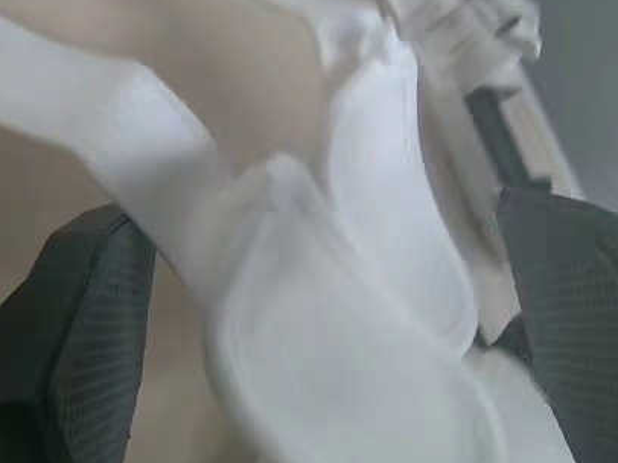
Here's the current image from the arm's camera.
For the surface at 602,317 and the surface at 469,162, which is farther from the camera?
The surface at 469,162.
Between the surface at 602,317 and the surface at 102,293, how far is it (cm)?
Around 5.9 centimeters.
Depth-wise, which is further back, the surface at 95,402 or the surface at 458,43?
The surface at 458,43.
